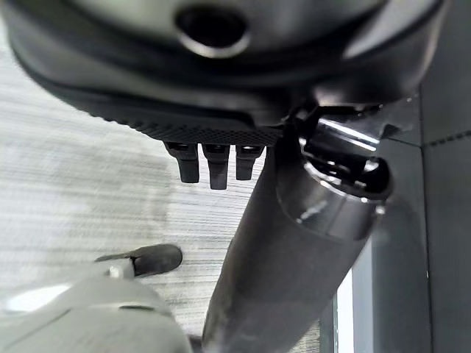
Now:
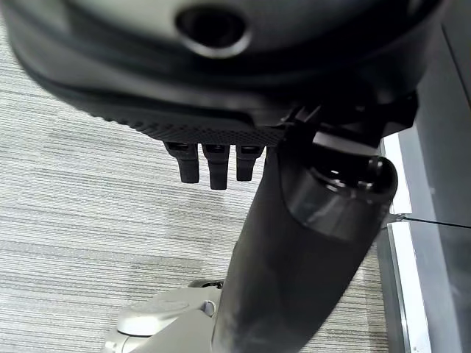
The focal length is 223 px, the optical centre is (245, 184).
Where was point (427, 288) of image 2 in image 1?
hidden
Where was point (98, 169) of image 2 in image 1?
hidden
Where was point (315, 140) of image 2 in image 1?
moved
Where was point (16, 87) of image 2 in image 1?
out of view
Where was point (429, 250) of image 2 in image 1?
hidden
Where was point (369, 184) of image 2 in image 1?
on the gripper
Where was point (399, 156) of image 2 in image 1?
hidden
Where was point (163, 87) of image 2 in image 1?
on the gripper
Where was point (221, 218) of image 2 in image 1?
hidden
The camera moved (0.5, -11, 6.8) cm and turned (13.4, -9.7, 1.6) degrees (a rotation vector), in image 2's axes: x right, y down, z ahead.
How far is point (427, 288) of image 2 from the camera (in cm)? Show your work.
In image 1: hidden, so can't triangulate
Estimated depth ≈ 44.6 cm
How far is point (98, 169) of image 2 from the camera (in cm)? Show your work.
In image 1: hidden, so can't triangulate
Estimated depth ≈ 59.7 cm
